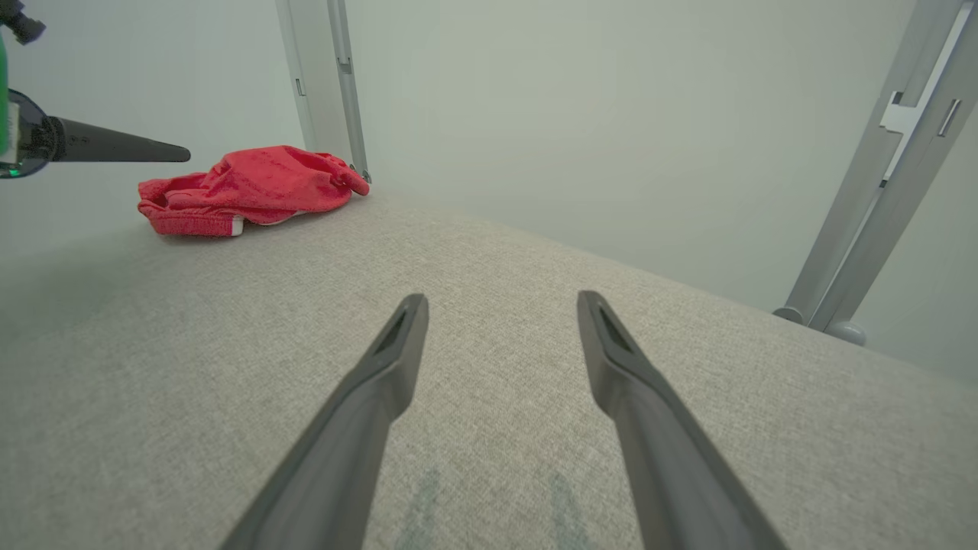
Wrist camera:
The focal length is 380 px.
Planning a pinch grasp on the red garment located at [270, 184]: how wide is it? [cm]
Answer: Roughly 6.6 cm.
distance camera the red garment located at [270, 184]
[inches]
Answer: About 13.2 in.
